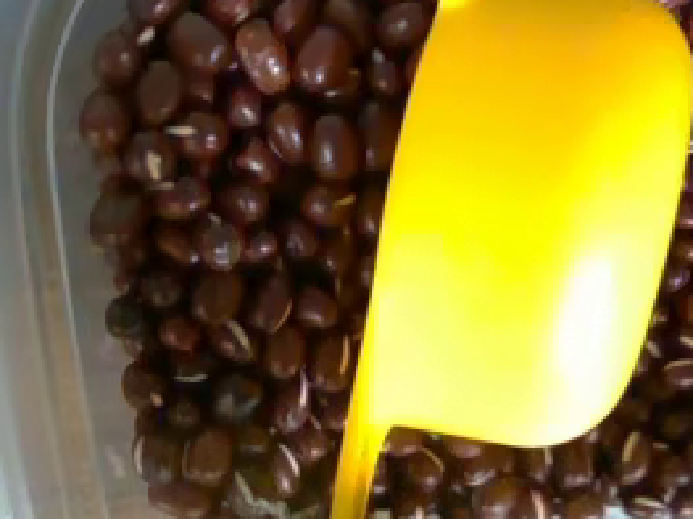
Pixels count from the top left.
- I'm checking: the yellow scoop near (530, 206) further than 20 cm from the camera? Yes or no?
- no
- Let me check the distance from pixel (198, 104) to the yellow scoop near (530, 206). Measure in centimetres. Roughly is fine.
- 5 cm
- Farther one, pixel (465, 127) or pixel (188, 106)?
- pixel (188, 106)
- Judging by depth only, is pixel (175, 351) nearer to the viewer than pixel (117, 491)? Yes or no?
- yes
- Does the gap between the lens and pixel (623, 164) exceed 7.1 cm? Yes or no?
- yes
- So how far away from us is pixel (159, 135) in this picture? Measure in centimetres. Roughly is fine.
- 12 cm
- how far is pixel (117, 491) from pixel (465, 127) in real life
Measure in centimetres. Roughly is fine.
- 9 cm
- Checking: how far is pixel (198, 104) from my camera right now? Measure in centimetres. Roughly is fine.
- 12 cm
